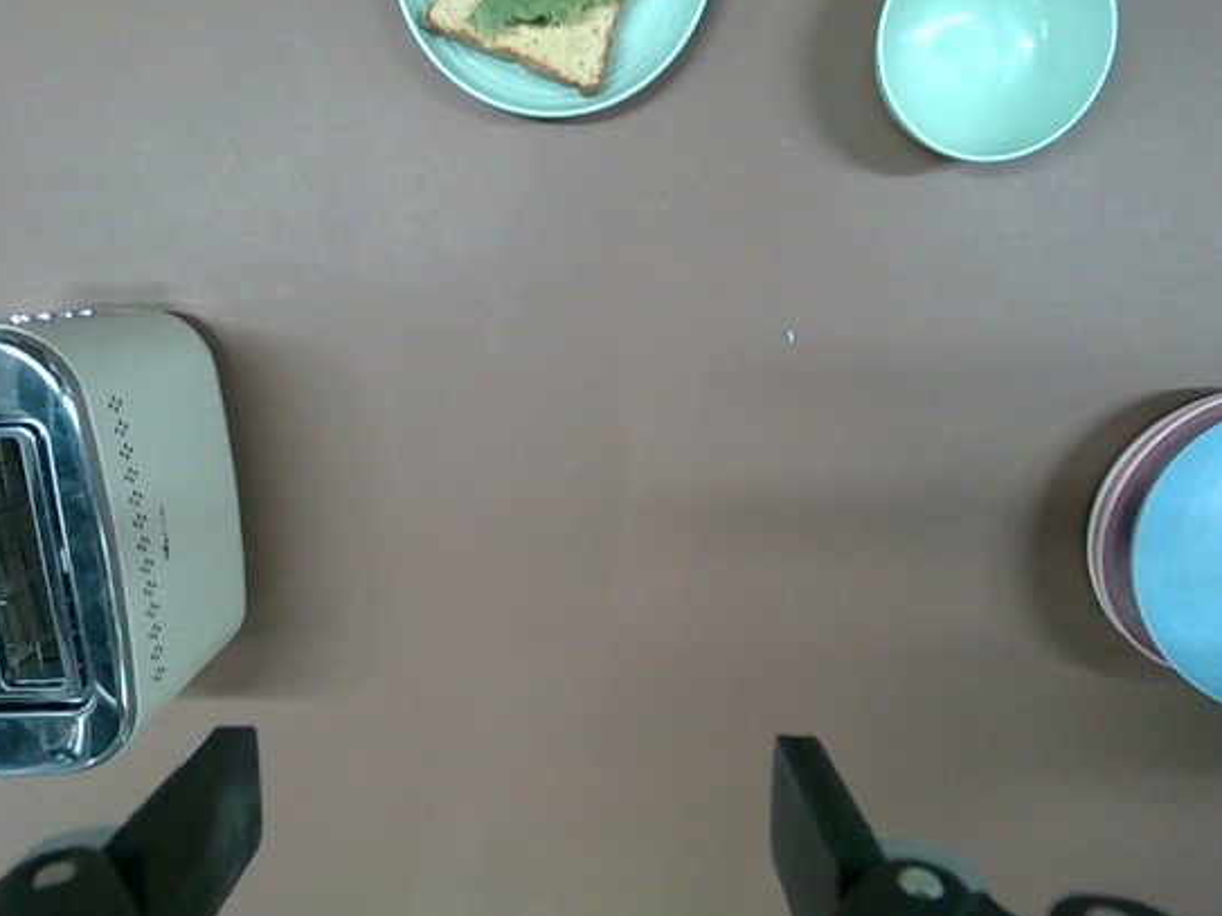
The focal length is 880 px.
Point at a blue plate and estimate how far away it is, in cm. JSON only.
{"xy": [1207, 554], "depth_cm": 58.7}
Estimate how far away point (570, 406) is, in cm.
60.4
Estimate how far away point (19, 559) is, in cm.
48.4
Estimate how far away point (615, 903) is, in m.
0.68
